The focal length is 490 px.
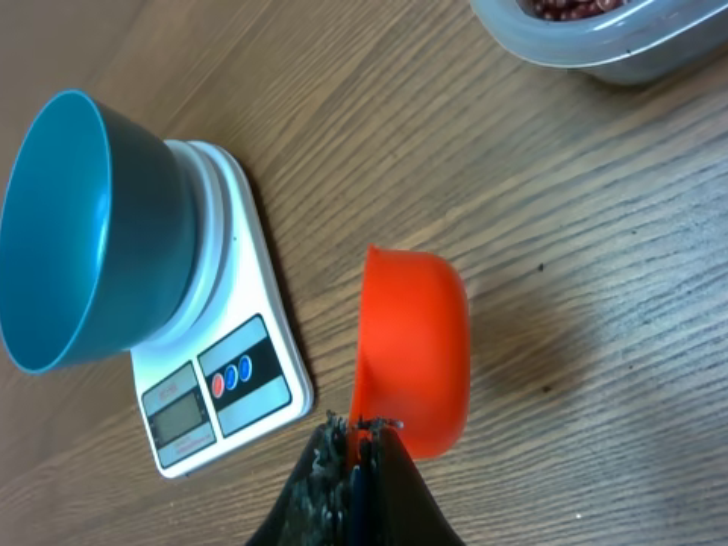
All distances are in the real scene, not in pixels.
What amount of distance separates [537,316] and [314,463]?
0.158 meters

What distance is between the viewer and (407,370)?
0.409 feet

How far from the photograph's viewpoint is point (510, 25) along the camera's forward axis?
0.153 meters

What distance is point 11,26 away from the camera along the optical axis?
47.1 centimetres

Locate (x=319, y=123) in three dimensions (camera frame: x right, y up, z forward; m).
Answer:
(-0.028, 0.093, 0.306)

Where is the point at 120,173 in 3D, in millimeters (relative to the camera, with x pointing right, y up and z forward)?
(-122, 50, 247)

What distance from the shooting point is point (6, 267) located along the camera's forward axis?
13.34 inches

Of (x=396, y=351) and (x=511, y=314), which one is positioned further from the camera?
(x=511, y=314)

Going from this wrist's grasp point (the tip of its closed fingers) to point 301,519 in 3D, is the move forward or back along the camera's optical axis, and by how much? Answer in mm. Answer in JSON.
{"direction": "back", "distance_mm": 34}

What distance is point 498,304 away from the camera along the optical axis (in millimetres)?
221

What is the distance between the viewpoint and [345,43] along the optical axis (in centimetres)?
30.0

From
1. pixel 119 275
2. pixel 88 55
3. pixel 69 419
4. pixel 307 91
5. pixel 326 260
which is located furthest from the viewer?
pixel 88 55

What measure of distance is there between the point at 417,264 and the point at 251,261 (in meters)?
0.177

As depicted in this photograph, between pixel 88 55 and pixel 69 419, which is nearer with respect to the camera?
pixel 69 419

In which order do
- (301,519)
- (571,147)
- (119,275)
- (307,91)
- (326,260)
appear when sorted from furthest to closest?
(307,91) → (326,260) → (119,275) → (571,147) → (301,519)

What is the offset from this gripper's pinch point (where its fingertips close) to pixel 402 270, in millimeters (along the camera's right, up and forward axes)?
(10, 35, 42)

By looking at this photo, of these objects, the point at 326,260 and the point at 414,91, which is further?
the point at 326,260

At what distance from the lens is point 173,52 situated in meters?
0.429

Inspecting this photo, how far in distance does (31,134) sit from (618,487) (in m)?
0.386

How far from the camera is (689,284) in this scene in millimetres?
178

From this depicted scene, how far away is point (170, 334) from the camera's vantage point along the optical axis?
0.314 metres

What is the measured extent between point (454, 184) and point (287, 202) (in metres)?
0.119

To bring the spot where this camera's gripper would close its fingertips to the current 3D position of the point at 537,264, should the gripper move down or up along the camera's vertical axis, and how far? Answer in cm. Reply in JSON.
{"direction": "up", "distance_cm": 3.8}

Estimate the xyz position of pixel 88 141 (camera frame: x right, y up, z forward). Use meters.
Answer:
(-0.188, 0.090, 0.336)

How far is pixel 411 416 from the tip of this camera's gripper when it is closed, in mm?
33

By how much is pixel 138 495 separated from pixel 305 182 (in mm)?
277

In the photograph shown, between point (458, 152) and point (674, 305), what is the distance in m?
0.117
